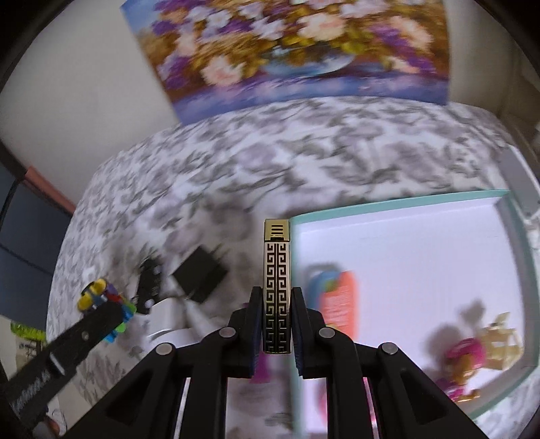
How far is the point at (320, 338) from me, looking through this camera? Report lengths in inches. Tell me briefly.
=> Looks like 2.9 in.
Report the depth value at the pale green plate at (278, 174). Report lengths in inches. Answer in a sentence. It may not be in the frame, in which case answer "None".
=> None
